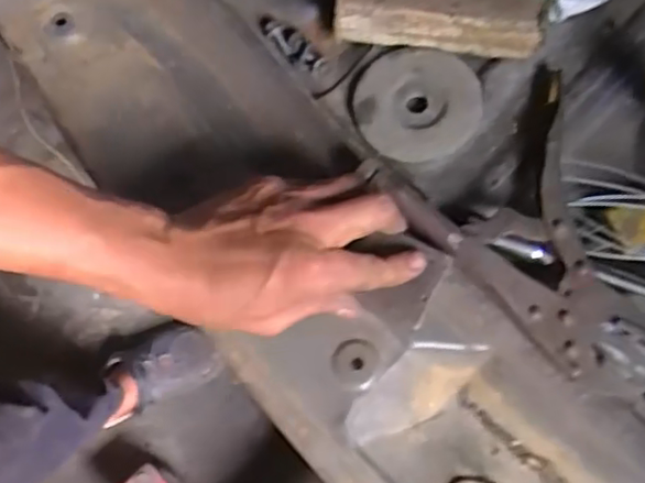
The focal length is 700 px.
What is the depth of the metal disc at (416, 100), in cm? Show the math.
Opposite edges: (350, 106), (483, 106)
Real size ≈ 9.6 cm
Size in the image = 483 − 350 = 133 px
Depth = focal length × real size ÷ size in the image = 700 × 9.6 ÷ 133 = 50.5 cm
